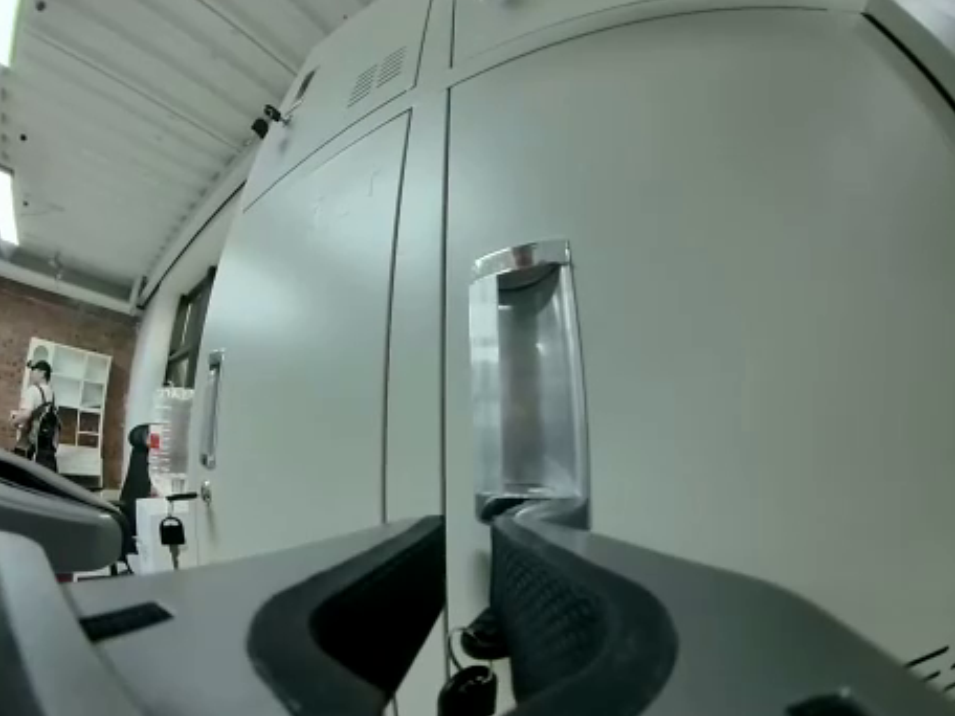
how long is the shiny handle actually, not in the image 9.6 cm
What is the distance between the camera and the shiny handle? 11.0 cm
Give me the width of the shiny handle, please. 4.1 cm
